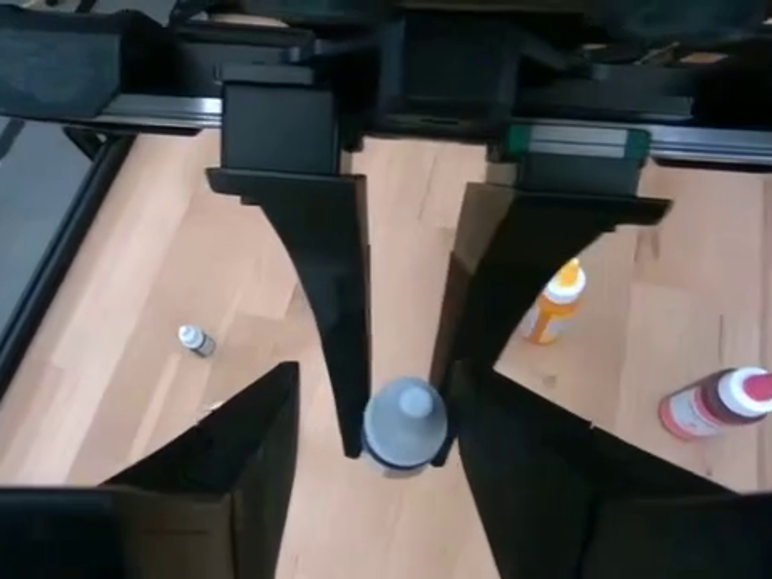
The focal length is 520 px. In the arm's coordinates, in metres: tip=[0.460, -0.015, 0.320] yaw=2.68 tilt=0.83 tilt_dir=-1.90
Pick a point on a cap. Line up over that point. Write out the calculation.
Cap: at (402, 422)
Spot straight below the gripper: (382, 385)
Gap right in the image: about 0.004 m
Gap up in the image: about -0.008 m
Image right, in the arm's axes = (cos(yaw), sin(yaw)) = (cos(2.68), sin(2.68)) = (-0.895, 0.445)
Image up, in the arm's axes = (-sin(yaw), cos(yaw)) = (-0.445, -0.895)
Move = gap right * image right + gap up * image up = 0.004 * (-0.895, 0.445) + (-0.008) * (-0.445, -0.895) = (0.000, 0.009) m
Target = tip + move = (0.460, -0.015) + (0.000, 0.009) = (0.460, -0.006) m
Length of the move = sqrt(0.000^2 + 0.009^2) = 0.009 m
Lined up before the move (within 0.02 m)? 0.009 < 0.02, so yes
